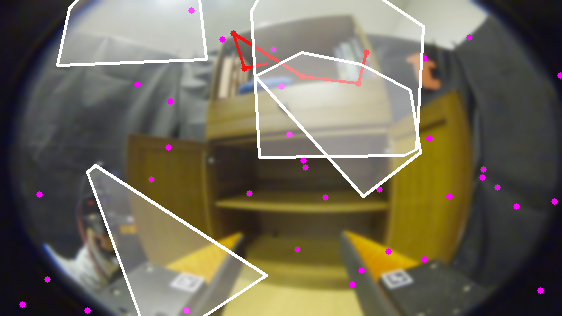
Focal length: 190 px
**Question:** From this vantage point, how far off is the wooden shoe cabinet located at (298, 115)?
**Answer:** 46.3 cm

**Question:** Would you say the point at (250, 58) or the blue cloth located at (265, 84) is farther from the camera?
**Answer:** The point at (250, 58)

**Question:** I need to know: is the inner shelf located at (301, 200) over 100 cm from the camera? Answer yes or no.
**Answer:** No

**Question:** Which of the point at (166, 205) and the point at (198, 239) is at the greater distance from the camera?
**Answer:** The point at (198, 239)

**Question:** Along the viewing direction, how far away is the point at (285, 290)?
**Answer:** 45.1 cm

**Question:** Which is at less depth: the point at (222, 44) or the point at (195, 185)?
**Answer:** The point at (195, 185)

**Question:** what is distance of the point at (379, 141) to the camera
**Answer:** 50.1 cm

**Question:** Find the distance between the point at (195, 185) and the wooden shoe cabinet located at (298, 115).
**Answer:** 38.8 cm

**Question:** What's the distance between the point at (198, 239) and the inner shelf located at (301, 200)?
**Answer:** 37.0 cm

